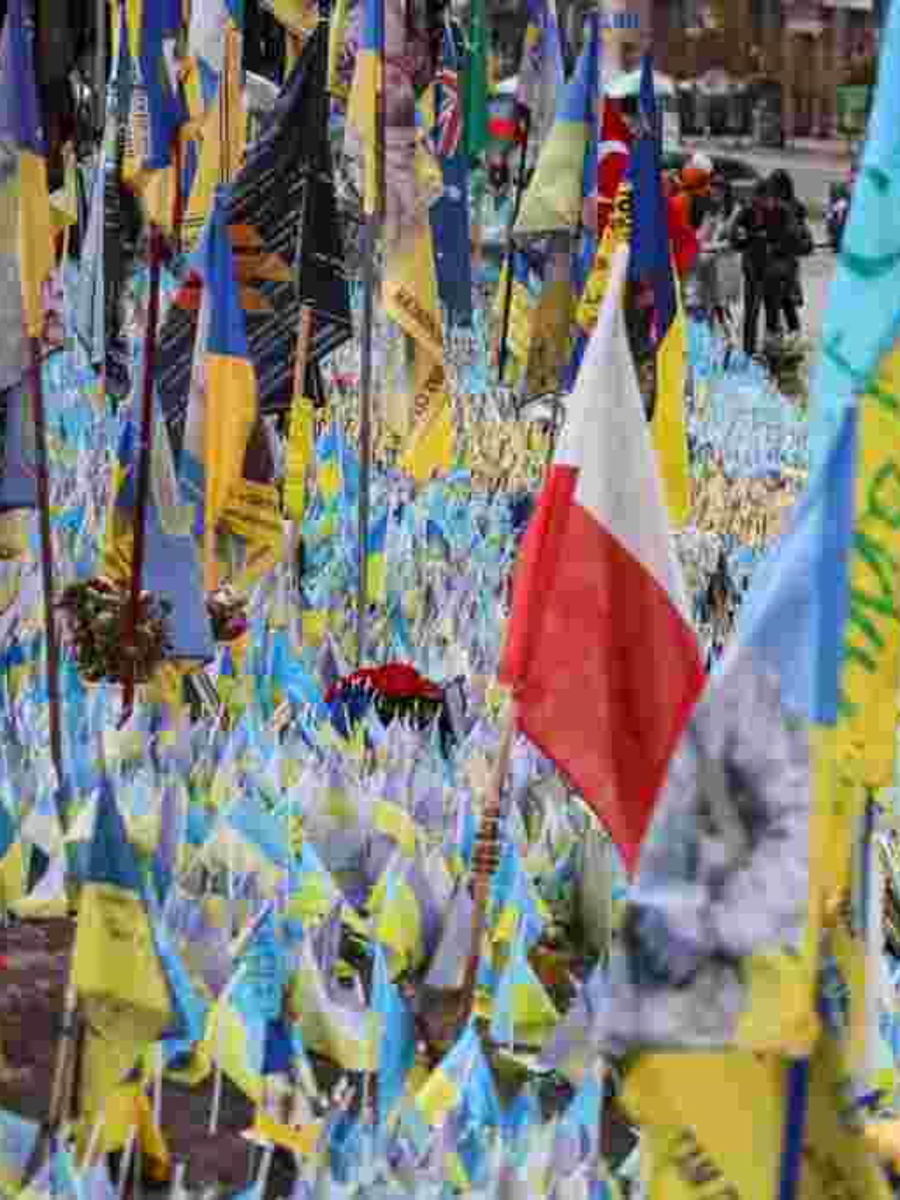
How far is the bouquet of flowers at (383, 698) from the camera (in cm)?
689.1
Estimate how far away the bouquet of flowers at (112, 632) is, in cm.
648.8
